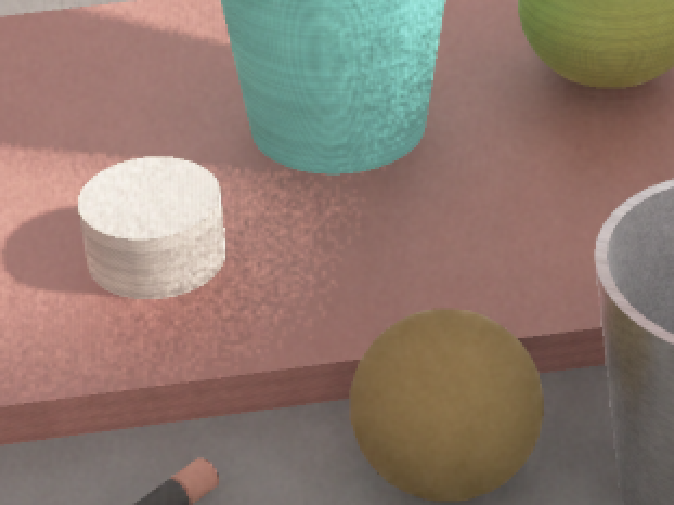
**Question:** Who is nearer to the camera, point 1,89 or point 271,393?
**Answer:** Point 271,393.

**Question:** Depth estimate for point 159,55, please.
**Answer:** 0.624 m.

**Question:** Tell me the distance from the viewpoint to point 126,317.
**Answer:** 0.498 m.

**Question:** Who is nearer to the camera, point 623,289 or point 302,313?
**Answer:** Point 623,289.

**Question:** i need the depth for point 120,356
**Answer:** 0.484 m.

